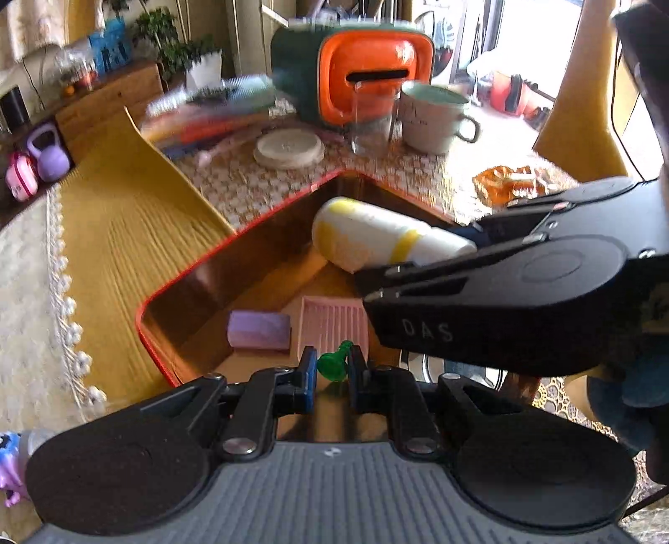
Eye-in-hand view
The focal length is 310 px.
What's the distance between the pink ridged tray near column 331, row 318 and the lilac block near column 259, row 330 in cm? Just the number.
Answer:
4.5
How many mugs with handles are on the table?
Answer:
There is one mug with a handle.
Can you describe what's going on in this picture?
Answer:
A black gripper holds a small green object over a brown, red-rimmed tray on a cluttered table, while another black gripper marked DAS reaches in from the right near a white and yellow container.
How far does the lilac block near column 259, row 330 lie from the point of view of this shot in cm? Just the number.
Answer:
18.5
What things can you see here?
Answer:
I can see two black grippers, a small green object, a red-rimmed tray, a purple block, a pink ridged piece, a white and yellow container, a mug, a clear glass, an orange and green toaster-like item and a plant.
